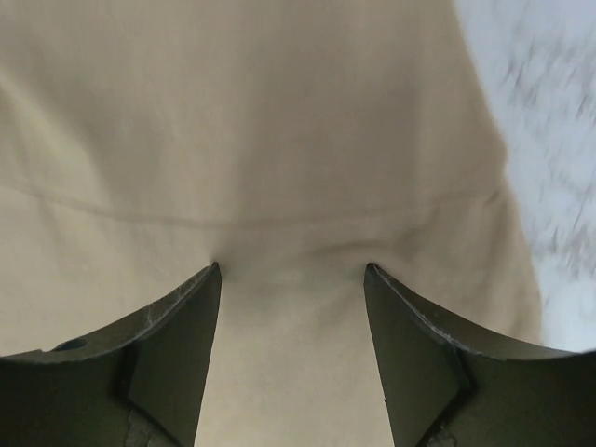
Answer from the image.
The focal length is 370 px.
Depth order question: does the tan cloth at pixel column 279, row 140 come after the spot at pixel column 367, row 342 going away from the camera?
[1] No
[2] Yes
[1]
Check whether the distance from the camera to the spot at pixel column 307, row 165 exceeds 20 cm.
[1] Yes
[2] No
[2]
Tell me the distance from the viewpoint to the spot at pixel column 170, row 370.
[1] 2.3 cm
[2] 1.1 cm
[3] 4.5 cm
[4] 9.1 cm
[4]
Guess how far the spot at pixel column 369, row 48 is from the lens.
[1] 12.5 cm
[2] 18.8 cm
[1]
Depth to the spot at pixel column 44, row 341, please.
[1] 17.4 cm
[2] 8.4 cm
[1]
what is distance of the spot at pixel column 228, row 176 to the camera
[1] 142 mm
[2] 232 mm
[1]
